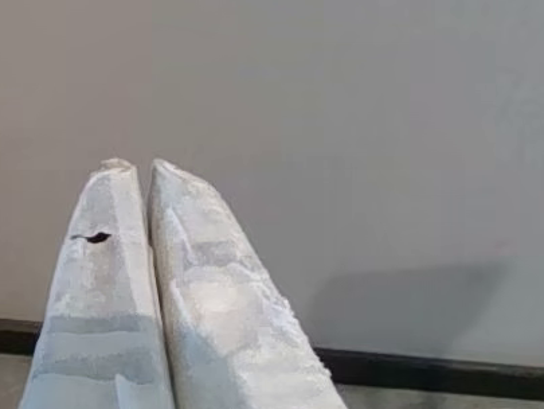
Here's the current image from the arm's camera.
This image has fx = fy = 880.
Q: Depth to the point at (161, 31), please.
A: approx. 65 centimeters
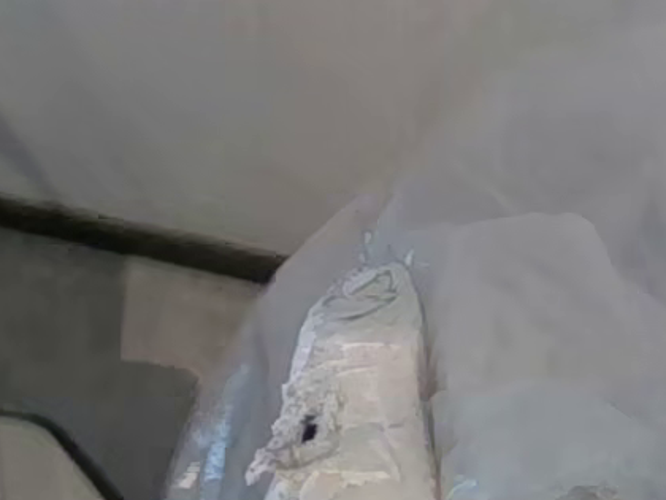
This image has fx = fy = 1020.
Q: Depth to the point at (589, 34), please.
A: approx. 47 centimeters
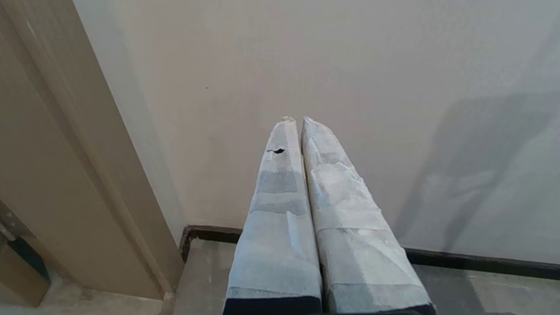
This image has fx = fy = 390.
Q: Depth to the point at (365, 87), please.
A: approx. 53 centimeters
